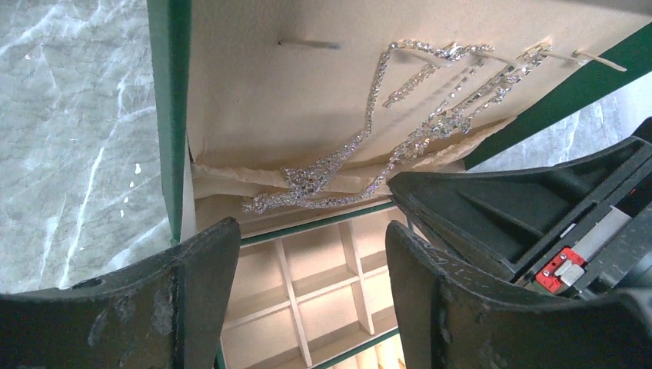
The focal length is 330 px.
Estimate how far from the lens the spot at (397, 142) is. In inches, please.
Somewhere near 7.7 inches.
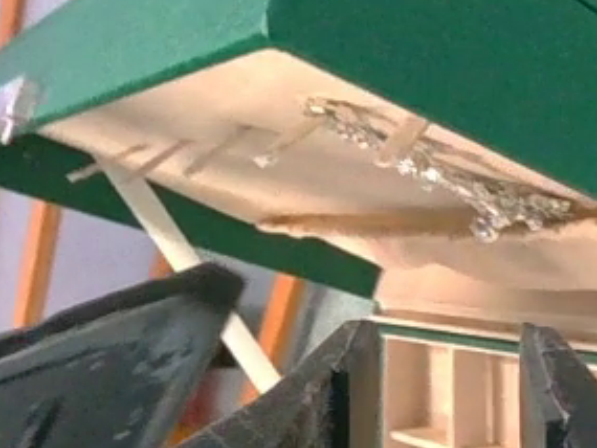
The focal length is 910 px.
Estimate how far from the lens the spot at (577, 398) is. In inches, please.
Somewhere near 4.0 inches.
